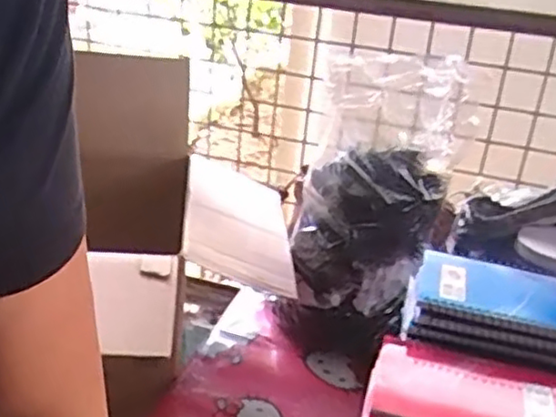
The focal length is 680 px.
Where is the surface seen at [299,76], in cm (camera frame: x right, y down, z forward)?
(3.3, -20.3, 104.4)

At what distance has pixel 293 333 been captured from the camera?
839 millimetres

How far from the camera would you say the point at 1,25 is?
242 mm

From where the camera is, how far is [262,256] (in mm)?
806

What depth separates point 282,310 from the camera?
0.860 metres

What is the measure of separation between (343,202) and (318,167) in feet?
0.166

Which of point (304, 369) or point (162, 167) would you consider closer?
point (304, 369)

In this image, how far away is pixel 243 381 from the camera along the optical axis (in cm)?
77.8

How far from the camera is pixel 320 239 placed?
797 mm

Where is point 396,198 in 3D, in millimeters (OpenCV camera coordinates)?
(128, -10, 740)

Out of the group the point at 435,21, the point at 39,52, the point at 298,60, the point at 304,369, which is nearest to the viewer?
the point at 39,52

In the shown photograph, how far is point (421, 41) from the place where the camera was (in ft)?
3.160

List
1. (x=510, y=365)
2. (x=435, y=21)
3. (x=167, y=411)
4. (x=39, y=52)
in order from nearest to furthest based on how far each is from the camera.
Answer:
(x=39, y=52) → (x=510, y=365) → (x=167, y=411) → (x=435, y=21)

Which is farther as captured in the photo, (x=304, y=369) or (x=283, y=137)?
(x=283, y=137)

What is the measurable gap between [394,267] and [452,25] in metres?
0.374

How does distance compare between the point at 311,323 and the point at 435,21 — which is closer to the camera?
the point at 311,323

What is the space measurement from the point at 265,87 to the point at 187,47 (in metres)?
0.144

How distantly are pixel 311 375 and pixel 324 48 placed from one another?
48.6 centimetres

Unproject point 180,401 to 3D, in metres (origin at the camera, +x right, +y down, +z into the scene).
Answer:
(-0.107, 0.211, 0.740)

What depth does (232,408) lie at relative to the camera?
73.9 cm

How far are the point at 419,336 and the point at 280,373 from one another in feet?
1.058

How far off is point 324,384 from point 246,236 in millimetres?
197

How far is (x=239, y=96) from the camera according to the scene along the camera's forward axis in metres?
1.093
